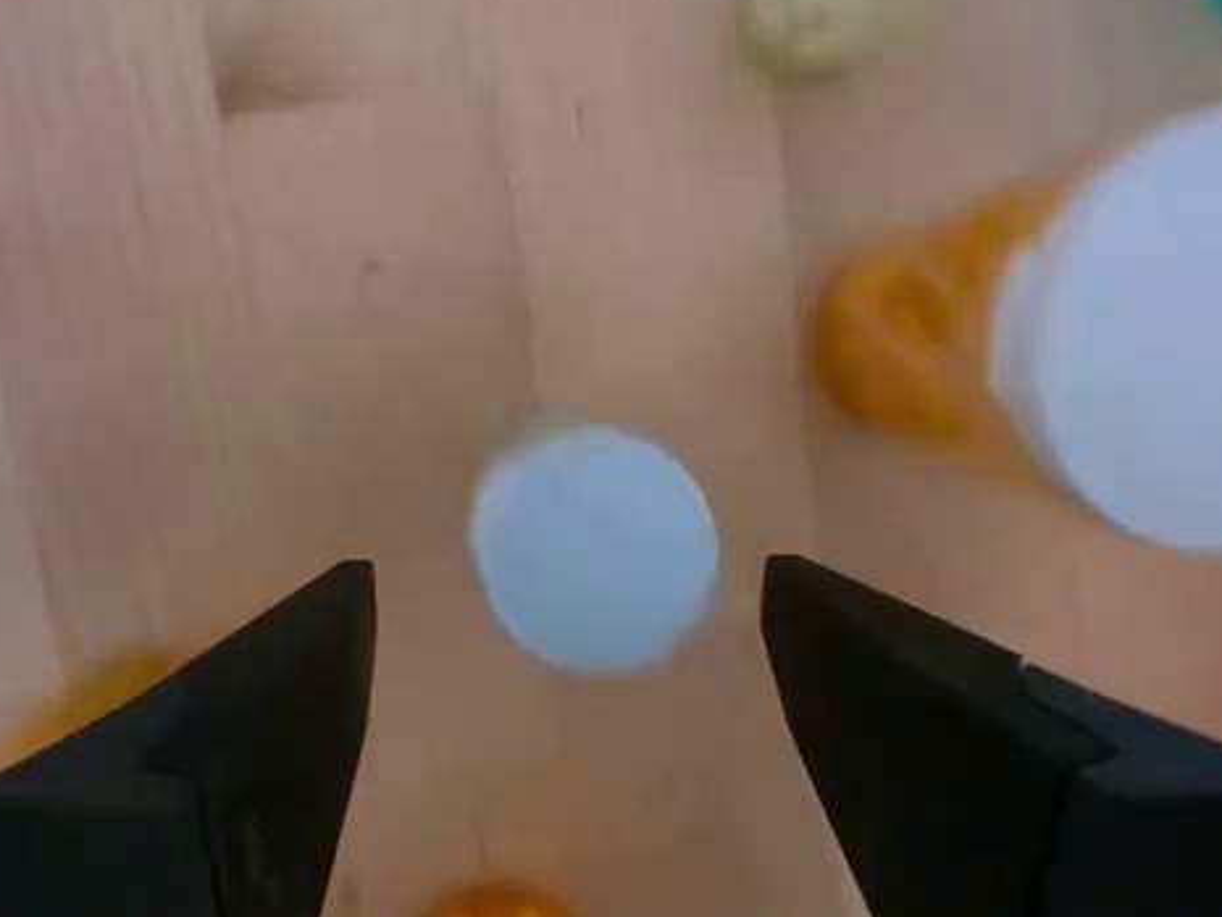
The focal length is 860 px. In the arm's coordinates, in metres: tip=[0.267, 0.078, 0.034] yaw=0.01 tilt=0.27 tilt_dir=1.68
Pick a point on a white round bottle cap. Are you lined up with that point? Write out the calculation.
White round bottle cap: pixel (589, 550)
Spot straight below the gripper: (581, 601)
Error right in the picture ≈ 0.000 m
Error up in the picture ≈ 0.010 m
Picture right, in the arm's axes = (cos(yaw), sin(yaw)) = (cos(0.01), sin(0.01)) = (1.000, 0.010)
Picture up, in the arm's axes = (-sin(yaw), cos(yaw)) = (-0.010, 1.000)
Move = error right × picture right + error up × picture up = 0.000 × (1.000, 0.010) + 0.010 × (-0.010, 1.000) = (0.000, 0.010) m
New position = tip + move = (0.267, 0.078) + (0.000, 0.010) = (0.267, 0.088) m
Length of the move = √(0.000² + 0.010²) = 0.010 m
Lined up (within 0.02 m)? 0.010 < 0.02, so yes
